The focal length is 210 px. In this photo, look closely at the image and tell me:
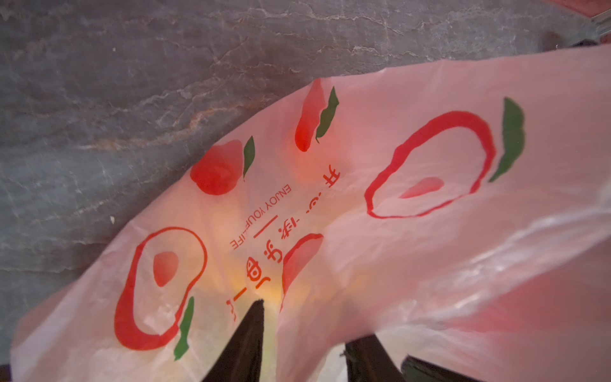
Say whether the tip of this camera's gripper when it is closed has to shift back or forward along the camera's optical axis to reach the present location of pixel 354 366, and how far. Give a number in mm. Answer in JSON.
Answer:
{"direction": "back", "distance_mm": 21}

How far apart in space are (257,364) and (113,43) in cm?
28.0

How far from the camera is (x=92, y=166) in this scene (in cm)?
19.6

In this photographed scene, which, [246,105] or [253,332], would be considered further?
[246,105]

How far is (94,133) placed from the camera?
197mm

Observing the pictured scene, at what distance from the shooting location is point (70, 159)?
0.626ft

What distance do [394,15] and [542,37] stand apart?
34.5 cm

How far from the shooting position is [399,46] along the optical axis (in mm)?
306

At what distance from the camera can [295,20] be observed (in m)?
0.26

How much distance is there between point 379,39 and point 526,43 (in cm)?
32.4

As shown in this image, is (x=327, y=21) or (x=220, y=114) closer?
(x=220, y=114)

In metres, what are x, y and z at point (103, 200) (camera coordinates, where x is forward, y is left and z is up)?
(0.197, 0.183, -0.009)

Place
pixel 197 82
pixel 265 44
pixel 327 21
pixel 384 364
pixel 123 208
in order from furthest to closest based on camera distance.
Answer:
pixel 327 21 > pixel 265 44 > pixel 197 82 > pixel 123 208 > pixel 384 364

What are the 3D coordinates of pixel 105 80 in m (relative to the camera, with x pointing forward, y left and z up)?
(0.201, 0.185, 0.096)

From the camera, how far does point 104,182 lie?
198 mm

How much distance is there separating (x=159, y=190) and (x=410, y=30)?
382 mm

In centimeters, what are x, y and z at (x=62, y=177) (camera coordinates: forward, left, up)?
(18.9, 21.2, 1.0)

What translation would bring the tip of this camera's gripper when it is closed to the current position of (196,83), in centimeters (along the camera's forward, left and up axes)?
(13.0, 11.1, 15.4)

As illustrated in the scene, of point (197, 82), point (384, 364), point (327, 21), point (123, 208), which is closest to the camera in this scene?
point (384, 364)

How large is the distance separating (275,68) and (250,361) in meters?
0.26

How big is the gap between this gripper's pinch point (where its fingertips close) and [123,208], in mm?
202

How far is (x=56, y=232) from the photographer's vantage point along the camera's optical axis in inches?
7.34

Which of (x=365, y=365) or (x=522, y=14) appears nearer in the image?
(x=365, y=365)

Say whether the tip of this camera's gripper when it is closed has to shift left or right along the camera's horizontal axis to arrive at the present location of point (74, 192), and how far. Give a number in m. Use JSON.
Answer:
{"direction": "left", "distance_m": 0.203}

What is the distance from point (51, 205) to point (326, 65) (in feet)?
1.00

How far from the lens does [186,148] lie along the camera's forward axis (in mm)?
220

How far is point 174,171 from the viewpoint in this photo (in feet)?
0.71
